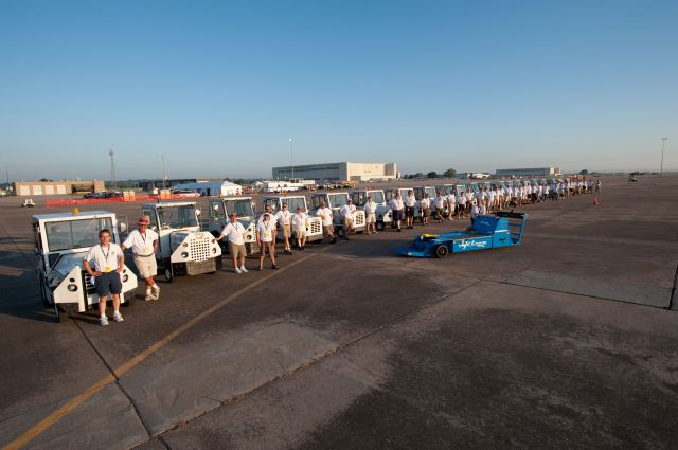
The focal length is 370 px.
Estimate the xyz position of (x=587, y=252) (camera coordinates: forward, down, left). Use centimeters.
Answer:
(1147, 85, -765)

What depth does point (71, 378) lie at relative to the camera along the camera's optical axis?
4852 mm

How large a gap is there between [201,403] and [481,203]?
21959mm

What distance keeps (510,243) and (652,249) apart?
13.7 ft

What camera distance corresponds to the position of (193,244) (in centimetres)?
929

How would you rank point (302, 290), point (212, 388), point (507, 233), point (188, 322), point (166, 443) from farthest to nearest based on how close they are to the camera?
point (507, 233), point (302, 290), point (188, 322), point (212, 388), point (166, 443)

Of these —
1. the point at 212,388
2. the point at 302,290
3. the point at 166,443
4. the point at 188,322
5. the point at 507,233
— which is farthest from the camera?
the point at 507,233

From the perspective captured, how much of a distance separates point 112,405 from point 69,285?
3.24m

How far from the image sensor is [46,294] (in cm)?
751

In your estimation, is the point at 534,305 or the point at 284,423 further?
the point at 534,305

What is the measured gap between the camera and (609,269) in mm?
9414

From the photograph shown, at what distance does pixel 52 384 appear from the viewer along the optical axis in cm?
470

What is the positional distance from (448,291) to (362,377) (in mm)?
3902

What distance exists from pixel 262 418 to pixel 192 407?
0.85 metres

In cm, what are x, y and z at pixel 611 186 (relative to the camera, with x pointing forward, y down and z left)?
(5803, -594, -4248)

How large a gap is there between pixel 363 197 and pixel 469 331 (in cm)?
1220

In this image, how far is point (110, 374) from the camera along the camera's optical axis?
193 inches

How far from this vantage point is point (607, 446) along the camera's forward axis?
339cm

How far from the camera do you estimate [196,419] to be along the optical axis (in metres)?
3.92

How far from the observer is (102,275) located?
6.48m

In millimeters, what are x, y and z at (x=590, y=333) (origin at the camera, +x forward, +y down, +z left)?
(5758, 1670, -3888)

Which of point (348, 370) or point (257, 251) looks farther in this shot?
point (257, 251)

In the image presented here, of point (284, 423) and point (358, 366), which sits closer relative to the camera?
point (284, 423)
